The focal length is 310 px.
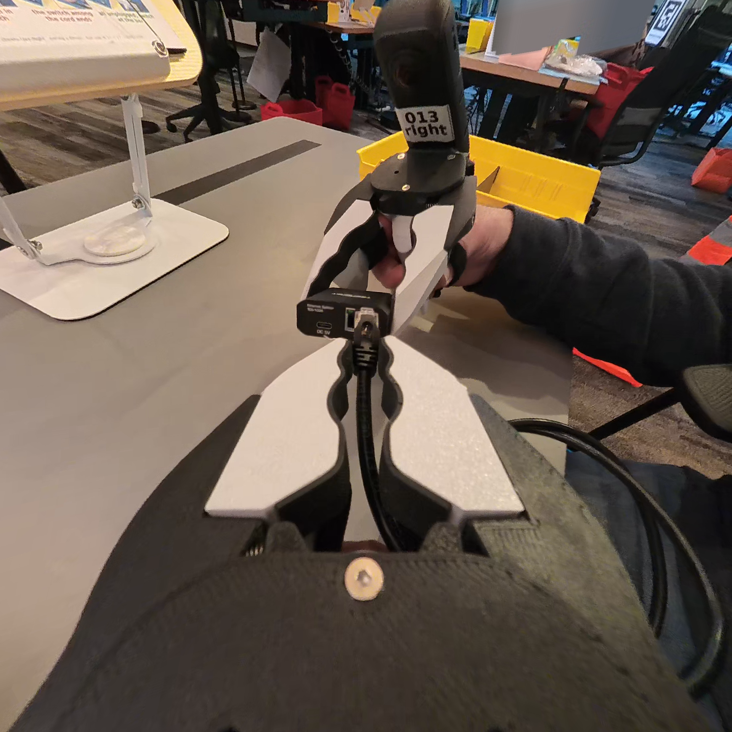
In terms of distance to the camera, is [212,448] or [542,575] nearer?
[542,575]

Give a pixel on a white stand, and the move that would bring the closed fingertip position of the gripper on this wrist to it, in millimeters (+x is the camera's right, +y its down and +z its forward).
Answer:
(109, 261), offset (-290, -108, 205)

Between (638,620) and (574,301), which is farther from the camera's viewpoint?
(574,301)

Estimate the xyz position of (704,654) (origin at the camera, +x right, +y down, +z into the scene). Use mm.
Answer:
(208, 177, 188)

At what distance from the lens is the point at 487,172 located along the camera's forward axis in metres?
0.499

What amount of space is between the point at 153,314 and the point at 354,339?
0.282 meters

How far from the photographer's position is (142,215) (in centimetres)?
41.4

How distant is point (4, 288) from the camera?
0.312m

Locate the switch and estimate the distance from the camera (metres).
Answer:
(328, 312), 0.174 metres

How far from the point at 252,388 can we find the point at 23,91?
0.274m

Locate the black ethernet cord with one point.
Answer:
(366, 419)

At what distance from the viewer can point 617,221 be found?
2.375m

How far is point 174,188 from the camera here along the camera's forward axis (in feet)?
1.605

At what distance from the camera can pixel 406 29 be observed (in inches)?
6.42

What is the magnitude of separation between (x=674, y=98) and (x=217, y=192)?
2.763 meters

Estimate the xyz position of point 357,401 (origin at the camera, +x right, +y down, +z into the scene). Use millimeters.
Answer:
(-4, 14, 123)

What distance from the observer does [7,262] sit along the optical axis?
33.4 centimetres

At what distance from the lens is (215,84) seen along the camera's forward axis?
2185 mm

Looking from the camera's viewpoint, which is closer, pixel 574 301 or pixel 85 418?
pixel 85 418

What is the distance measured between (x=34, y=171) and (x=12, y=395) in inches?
105.93
